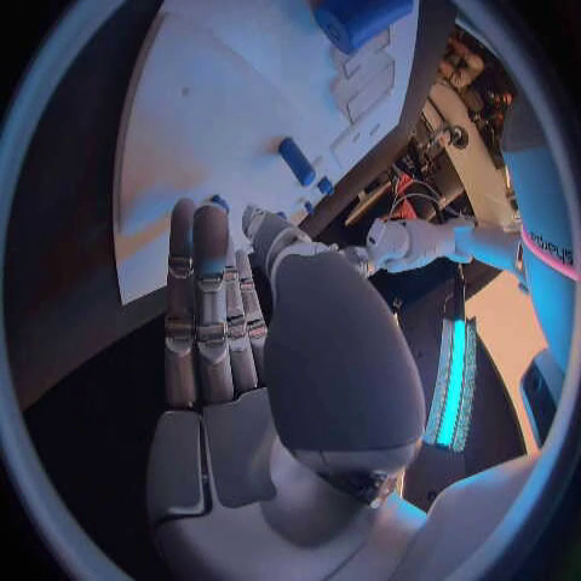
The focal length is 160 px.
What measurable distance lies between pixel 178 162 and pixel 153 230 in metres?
0.054

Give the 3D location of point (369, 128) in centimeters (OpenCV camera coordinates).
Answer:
(13.3, -20.7, 19.3)

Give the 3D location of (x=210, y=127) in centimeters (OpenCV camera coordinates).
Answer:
(-4.9, -8.3, 7.8)

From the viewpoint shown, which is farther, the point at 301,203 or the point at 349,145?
the point at 301,203

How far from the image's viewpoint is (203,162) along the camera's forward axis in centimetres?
9.6

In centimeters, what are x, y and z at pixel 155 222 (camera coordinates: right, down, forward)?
(-10.4, -4.3, 10.1)

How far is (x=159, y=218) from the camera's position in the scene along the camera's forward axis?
0.101m

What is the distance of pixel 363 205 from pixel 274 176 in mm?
1730

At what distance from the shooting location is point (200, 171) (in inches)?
3.92

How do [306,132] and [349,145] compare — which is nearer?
[306,132]

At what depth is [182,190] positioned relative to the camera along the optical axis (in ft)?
0.326

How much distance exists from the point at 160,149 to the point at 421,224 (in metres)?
0.522

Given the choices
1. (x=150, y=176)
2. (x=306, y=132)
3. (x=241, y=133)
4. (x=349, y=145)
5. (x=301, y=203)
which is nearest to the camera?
(x=150, y=176)

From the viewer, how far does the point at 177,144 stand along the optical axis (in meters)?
0.070

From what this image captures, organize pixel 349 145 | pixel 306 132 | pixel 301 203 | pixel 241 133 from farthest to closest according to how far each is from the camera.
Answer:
pixel 301 203
pixel 349 145
pixel 306 132
pixel 241 133

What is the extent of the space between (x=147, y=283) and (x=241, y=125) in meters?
0.168

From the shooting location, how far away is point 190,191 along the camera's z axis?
10.7cm

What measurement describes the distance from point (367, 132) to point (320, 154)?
10.4cm

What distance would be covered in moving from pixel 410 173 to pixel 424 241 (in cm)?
42.6

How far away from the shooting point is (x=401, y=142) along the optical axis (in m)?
0.368

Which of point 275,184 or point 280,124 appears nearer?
point 280,124

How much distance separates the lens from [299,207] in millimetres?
319

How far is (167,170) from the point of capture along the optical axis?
0.255ft
